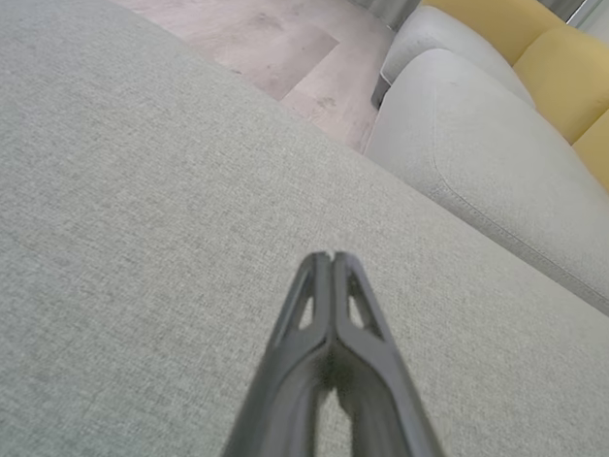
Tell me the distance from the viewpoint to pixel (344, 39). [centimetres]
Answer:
235.0
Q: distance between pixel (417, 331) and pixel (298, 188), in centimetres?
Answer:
11.2
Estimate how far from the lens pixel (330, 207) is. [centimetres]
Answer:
30.0
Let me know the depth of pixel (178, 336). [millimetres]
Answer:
178
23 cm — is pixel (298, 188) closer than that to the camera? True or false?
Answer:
false
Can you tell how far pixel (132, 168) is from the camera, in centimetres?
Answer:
23.6
